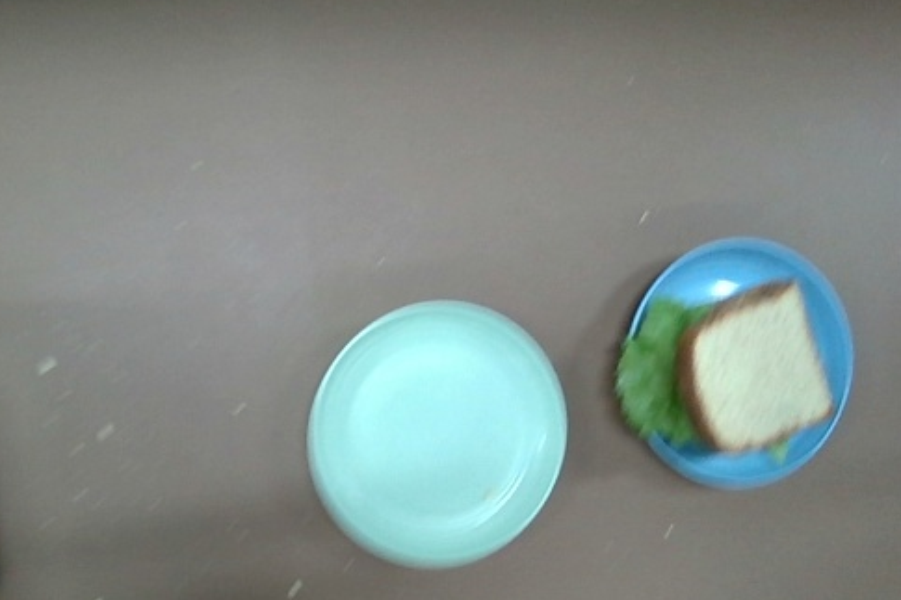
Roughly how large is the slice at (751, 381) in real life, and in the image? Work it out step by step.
True span ≈ 11.2 cm
Endpoints: (728, 300), (770, 444)
Span in pixels = sqrt((770 - 728)^2 + (444 - 300)^2) = 150 px
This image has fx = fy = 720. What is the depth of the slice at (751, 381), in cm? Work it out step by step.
Distance from the camera = focal length * true span / span in pixels = 720 * 11.2 / 150 = 53.8 cm
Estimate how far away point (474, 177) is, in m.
0.575
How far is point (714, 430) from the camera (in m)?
0.533
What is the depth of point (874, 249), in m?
0.617
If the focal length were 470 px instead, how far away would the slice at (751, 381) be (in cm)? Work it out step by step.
Distance from the camera = focal length * true span / span in pixels = 470 * 11.2 / 150 = 35.1 cm
